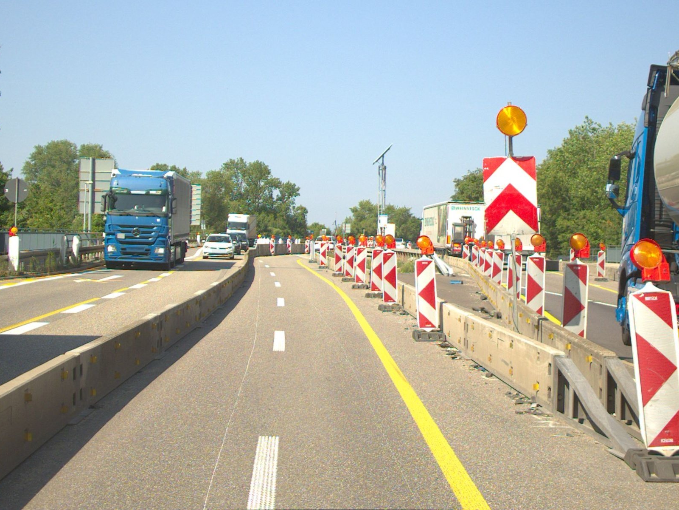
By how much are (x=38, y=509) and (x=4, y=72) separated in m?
47.1

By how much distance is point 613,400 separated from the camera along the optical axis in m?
12.3

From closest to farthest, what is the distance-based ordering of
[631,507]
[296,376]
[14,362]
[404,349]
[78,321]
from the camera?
[631,507] < [296,376] < [14,362] < [404,349] < [78,321]

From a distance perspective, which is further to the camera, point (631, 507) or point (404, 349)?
point (404, 349)

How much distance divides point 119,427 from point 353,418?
2.01 metres

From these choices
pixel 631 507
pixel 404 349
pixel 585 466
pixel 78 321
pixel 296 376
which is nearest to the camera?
pixel 631 507

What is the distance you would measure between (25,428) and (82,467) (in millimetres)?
626

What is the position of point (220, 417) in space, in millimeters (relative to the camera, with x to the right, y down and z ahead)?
(-1013, 1368, 12368)

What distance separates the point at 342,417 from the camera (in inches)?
480

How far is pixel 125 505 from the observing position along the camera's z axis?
27.3 ft

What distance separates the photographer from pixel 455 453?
406 inches

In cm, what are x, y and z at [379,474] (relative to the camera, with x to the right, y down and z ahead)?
(26, 143, 955)

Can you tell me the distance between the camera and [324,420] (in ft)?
39.6

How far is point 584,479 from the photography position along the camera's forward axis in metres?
9.29

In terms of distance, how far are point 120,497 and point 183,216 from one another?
49.8m

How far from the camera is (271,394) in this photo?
1394cm

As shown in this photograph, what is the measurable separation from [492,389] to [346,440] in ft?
13.3

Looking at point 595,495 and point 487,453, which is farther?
point 487,453

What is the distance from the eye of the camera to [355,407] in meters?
13.1

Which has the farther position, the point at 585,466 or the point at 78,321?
the point at 78,321

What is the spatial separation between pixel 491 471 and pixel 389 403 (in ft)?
12.4

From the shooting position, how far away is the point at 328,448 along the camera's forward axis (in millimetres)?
10503

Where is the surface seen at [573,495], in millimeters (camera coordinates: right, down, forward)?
(1393, 1419, 8668)
